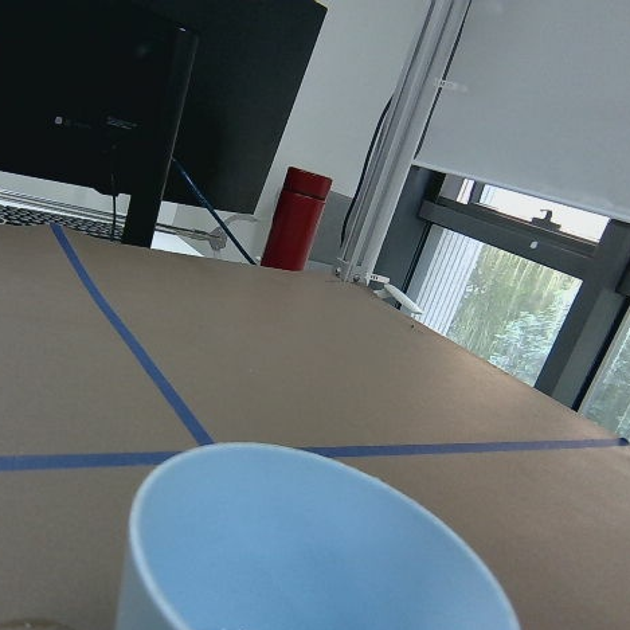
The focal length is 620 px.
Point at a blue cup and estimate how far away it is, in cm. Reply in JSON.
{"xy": [263, 544], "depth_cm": 15.6}
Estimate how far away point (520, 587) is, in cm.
28.4
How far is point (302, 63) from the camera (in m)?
0.892
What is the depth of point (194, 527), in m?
0.149
